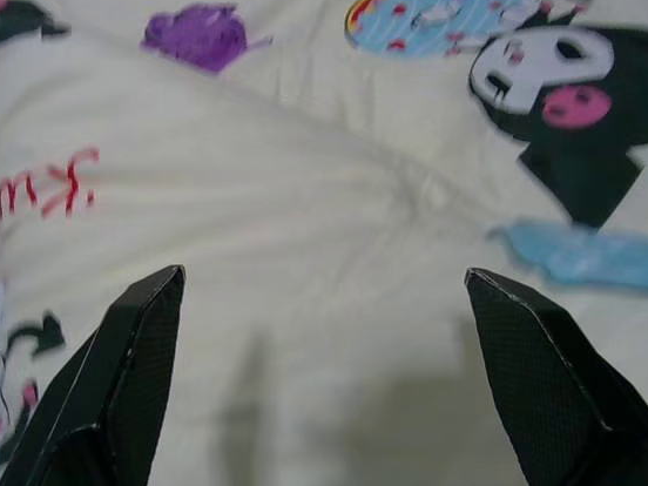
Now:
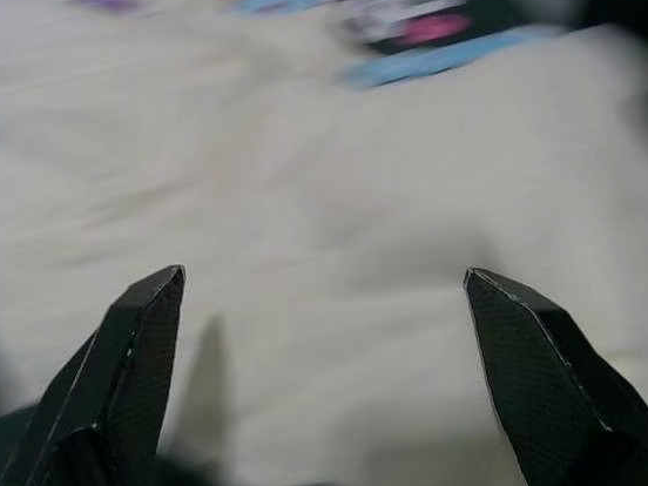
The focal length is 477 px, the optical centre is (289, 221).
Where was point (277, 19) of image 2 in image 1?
[401, 66]
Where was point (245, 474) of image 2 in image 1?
out of view
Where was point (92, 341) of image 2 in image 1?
on the gripper
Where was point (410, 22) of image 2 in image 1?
[548, 96]
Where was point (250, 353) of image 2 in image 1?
out of view
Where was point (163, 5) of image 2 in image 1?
[281, 27]
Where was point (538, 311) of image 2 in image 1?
on the gripper
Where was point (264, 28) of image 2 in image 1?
[387, 79]
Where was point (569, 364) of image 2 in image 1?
on the gripper
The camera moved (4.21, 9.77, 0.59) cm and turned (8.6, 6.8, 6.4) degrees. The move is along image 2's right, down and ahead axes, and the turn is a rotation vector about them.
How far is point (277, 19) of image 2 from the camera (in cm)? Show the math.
Match in image 1: (401, 66)
Lens distortion: small
Without the rotation = (401, 66) rotated by (-8.6, -6.8, -6.4) degrees = (327, 136)
Disparity in y = 136 - 19 = 117 px
Pixels from centre = 136 - 221 = -85 px
Depth = (focal length * move down - pixels from centre * move ahead) / disparity = (477 * 9.77 - (-85) * 0.59) / 117 = (4660.29 - (-50.15)) / 117 = 4710.44 / 117 = 40.3 cm
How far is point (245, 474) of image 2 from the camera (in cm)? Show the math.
Match in image 1: out of view, so can't triangulate
Depth ~ 12.7 cm
